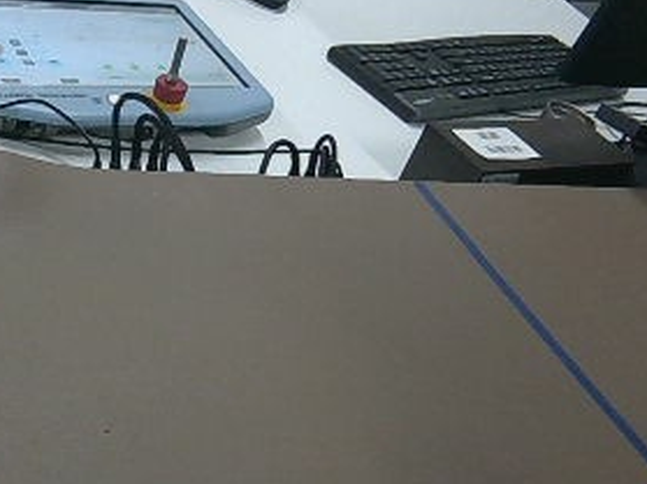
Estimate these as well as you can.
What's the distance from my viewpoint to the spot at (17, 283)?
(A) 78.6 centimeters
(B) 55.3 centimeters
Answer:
(B) 55.3 centimeters
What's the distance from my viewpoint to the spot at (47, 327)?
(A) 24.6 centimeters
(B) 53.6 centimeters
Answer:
(B) 53.6 centimeters
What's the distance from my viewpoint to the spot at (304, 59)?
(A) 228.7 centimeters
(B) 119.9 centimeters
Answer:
(B) 119.9 centimeters
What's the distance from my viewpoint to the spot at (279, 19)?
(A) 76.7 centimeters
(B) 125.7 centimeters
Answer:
(B) 125.7 centimeters
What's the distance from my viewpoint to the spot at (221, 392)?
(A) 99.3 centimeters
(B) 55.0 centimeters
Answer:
(B) 55.0 centimeters
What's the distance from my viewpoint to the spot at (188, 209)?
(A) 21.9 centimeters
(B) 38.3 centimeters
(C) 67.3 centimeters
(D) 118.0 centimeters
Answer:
(C) 67.3 centimeters
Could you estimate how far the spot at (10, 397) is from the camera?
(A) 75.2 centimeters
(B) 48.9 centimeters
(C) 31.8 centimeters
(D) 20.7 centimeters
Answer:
(B) 48.9 centimeters
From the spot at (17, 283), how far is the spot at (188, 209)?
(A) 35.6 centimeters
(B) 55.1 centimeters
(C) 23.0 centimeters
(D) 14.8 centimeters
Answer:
(D) 14.8 centimeters
